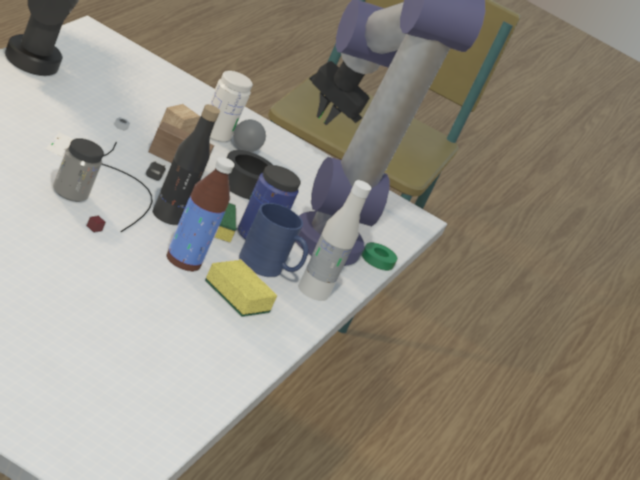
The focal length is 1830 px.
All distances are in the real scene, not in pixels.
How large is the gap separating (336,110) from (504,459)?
4.159 ft

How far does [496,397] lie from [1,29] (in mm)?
1895

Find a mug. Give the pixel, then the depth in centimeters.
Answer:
(273, 241), 324.5 centimeters

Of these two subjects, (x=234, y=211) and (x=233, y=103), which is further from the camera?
(x=233, y=103)

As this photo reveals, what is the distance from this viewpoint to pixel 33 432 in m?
2.623

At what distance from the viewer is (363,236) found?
3574mm

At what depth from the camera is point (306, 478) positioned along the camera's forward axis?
4.113 m

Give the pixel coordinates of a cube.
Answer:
(96, 223)

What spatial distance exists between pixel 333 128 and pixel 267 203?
1376mm

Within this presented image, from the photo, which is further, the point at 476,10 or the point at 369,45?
the point at 369,45

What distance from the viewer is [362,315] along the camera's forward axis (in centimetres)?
485.8

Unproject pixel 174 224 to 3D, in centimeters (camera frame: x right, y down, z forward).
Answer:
(-26.3, -2.8, 330.9)

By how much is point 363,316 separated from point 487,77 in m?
0.710

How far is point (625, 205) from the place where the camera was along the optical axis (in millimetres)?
6250

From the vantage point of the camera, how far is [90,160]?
3197 mm

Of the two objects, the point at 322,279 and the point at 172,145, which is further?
the point at 172,145

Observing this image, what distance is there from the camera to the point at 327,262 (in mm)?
3245

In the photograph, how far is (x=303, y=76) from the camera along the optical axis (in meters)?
6.096

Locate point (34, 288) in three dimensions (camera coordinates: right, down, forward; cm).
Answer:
(-46.0, 7.8, 294.8)
